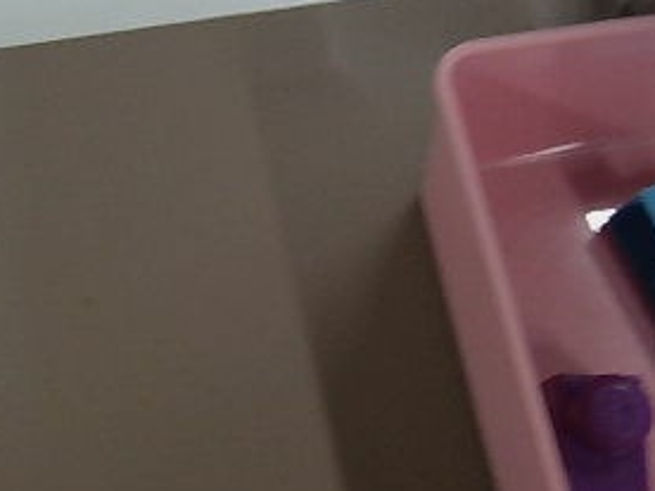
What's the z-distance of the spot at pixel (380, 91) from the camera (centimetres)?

47.4 cm or so.

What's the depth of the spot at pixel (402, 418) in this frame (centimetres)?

The depth is 43.3 cm.

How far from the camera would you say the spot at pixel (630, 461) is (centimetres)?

The depth is 39.6 cm.

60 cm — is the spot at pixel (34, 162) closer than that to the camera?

yep

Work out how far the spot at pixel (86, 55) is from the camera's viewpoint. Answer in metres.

Roughly 0.469 m from the viewpoint.

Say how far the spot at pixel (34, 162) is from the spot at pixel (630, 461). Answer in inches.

~10.3 in

